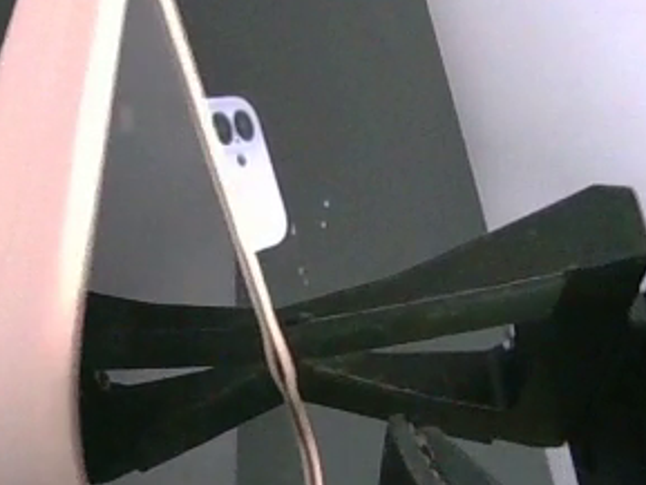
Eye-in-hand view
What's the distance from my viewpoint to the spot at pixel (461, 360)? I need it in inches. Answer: Depth: 8.0 in.
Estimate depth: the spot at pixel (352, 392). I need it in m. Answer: About 0.188 m from the camera.
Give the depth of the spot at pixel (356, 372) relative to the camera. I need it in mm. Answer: It's roughly 186 mm from the lens.
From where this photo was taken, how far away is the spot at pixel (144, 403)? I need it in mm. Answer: 175 mm.
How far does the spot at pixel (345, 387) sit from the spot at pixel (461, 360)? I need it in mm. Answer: The distance is about 30 mm.
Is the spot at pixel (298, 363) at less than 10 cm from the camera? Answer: No.
